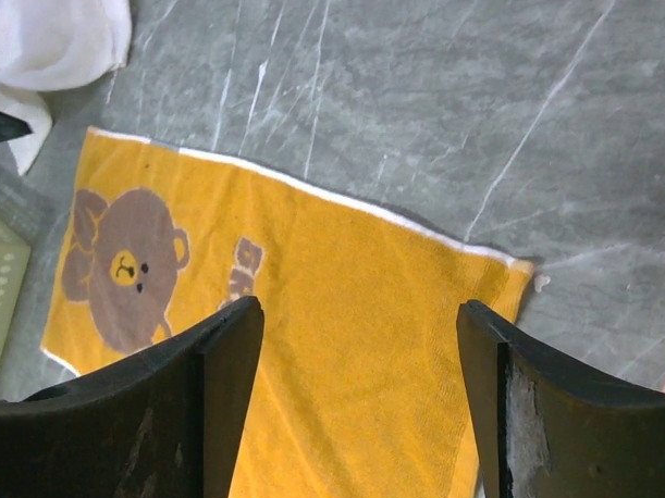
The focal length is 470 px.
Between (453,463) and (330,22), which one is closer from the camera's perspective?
(453,463)

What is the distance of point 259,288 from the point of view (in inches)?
14.28

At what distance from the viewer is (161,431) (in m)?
0.08

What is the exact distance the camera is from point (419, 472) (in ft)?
0.90

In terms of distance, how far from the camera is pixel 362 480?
0.969 ft

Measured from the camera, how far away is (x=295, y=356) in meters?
0.34

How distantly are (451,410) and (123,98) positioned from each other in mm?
450

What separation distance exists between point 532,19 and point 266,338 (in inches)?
10.74

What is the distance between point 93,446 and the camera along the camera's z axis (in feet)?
0.21

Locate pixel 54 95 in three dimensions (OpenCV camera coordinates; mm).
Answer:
(-335, -187, 603)

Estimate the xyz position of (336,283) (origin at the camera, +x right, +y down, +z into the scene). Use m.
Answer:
(0.004, 0.023, 0.322)

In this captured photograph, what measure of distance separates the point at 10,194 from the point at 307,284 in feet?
1.70

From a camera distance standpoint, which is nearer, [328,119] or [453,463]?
[453,463]

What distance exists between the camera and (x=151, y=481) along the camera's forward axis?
8.1 cm

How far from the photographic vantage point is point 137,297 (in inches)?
18.01

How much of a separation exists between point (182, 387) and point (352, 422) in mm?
232

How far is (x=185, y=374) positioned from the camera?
94 millimetres

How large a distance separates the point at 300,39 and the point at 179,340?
1.038 feet

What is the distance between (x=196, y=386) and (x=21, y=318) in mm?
606

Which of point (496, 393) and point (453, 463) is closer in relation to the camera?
point (496, 393)

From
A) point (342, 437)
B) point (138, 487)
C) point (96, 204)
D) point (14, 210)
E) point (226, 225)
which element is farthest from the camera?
point (14, 210)

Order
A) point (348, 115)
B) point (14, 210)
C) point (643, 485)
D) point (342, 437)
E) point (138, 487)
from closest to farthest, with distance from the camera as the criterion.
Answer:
1. point (643, 485)
2. point (138, 487)
3. point (342, 437)
4. point (348, 115)
5. point (14, 210)

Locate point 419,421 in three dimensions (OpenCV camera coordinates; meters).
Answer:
(0.052, 0.103, 0.277)
